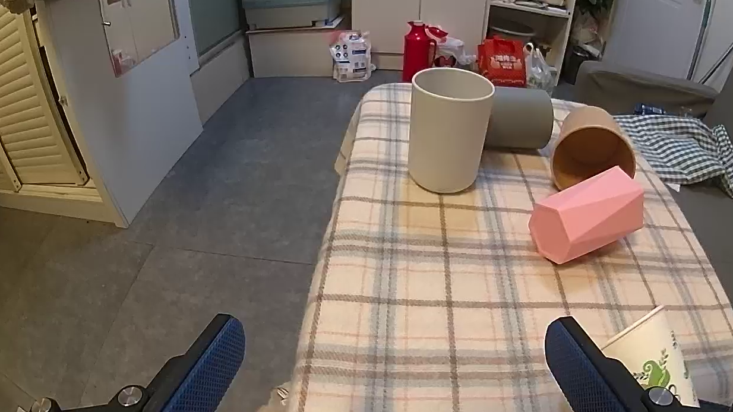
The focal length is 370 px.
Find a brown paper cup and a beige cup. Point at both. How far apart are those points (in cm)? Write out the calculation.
Brown paper cup: at (590, 144), depth: about 35.1 cm
Beige cup: at (452, 101), depth: about 27.4 cm
Difference in the image plane: about 16.9 cm
Depth difference = 35.1 - 27.4 = 7.7 cm
Distance = sqrt(difference in the image plane^2 + depth difference^2) = sqrt(16.9^2 + 7.7^2) = 18.6 cm
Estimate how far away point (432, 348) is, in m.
0.230
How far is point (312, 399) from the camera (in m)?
0.199
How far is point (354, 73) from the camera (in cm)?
177.0
